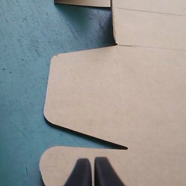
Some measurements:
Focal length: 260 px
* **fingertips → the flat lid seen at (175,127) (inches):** 8.8
